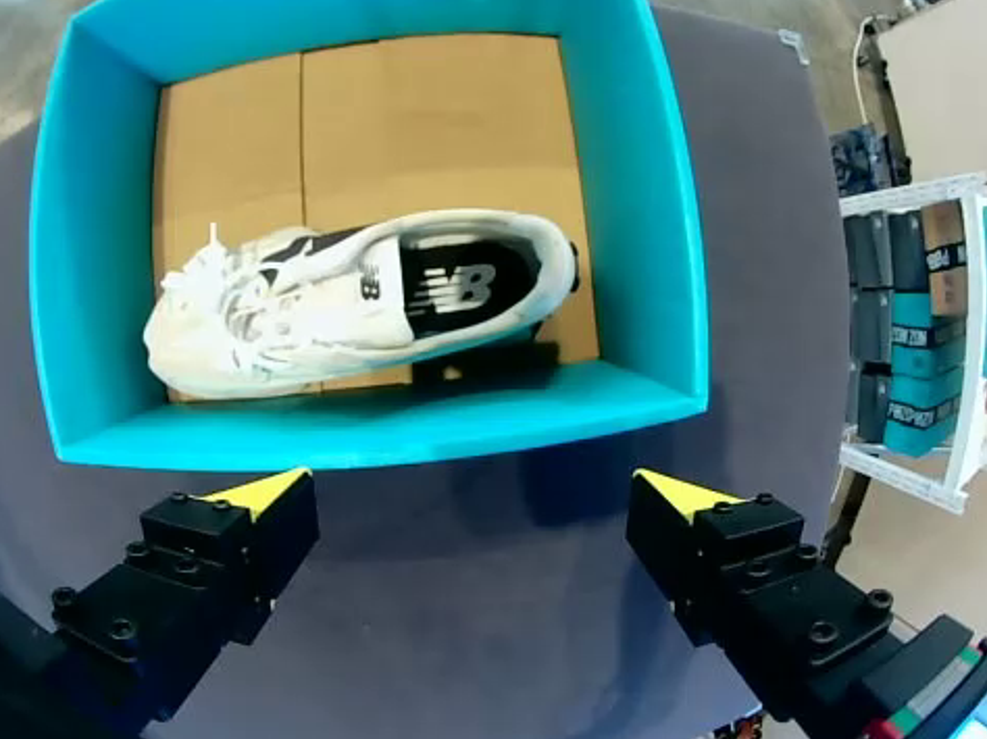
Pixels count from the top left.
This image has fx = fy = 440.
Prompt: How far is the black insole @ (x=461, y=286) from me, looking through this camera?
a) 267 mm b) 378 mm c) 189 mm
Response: a

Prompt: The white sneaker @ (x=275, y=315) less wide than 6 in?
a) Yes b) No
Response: a

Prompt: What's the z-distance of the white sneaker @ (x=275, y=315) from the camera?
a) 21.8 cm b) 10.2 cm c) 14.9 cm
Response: a

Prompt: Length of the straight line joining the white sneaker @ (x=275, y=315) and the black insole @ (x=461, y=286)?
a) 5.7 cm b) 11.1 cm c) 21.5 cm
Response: b

